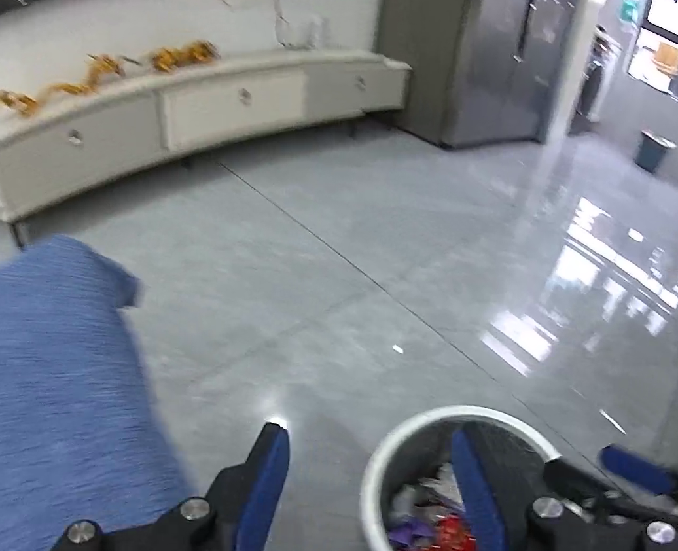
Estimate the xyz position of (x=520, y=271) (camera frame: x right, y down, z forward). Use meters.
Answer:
(0.542, -0.023, 1.121)

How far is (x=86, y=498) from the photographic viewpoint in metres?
0.149

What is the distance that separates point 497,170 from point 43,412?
6.260 feet

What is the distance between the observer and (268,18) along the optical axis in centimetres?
149.0

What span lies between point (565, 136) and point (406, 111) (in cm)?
139.9

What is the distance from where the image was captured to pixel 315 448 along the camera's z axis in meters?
0.655

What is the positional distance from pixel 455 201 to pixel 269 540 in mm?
1262

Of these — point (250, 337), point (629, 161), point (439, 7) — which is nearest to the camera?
point (250, 337)

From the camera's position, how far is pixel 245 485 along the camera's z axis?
0.082 metres

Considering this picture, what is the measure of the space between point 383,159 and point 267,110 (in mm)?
533

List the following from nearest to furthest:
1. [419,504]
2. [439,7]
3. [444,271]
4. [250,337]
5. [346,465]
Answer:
[419,504] → [346,465] → [250,337] → [444,271] → [439,7]

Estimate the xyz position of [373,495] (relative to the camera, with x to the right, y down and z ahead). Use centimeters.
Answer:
(3.1, 21.5, 35.1)

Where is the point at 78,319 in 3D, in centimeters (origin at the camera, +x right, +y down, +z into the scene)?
(-18.8, 2.5, 24.4)

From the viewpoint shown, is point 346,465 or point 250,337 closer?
point 346,465

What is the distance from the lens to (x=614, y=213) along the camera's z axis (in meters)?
1.615

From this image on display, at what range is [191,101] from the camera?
1262 millimetres

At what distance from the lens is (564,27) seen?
1756 mm

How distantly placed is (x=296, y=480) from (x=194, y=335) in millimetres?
403

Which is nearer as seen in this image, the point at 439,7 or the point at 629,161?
the point at 439,7

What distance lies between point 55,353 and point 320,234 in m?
0.982

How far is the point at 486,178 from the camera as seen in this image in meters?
1.654

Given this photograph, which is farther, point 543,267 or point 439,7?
point 439,7

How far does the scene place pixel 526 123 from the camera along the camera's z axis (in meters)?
2.097
